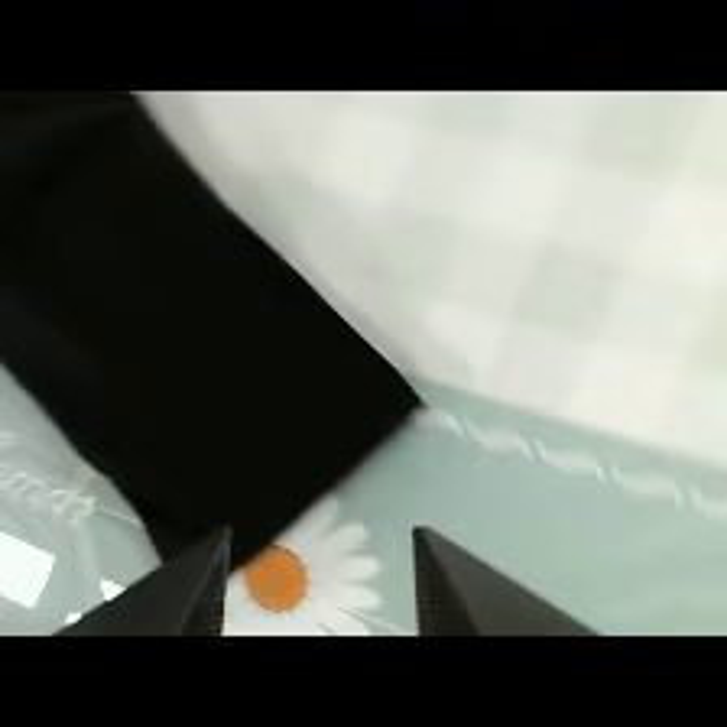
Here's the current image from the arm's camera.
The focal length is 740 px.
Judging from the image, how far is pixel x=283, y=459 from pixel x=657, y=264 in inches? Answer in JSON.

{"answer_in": 8.1}

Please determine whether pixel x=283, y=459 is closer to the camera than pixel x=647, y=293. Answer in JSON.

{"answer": false}

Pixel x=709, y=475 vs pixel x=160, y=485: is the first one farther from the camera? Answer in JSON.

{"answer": false}

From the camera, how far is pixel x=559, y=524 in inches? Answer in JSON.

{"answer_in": 14.2}

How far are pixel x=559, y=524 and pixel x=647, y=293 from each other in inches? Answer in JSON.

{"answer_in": 4.5}

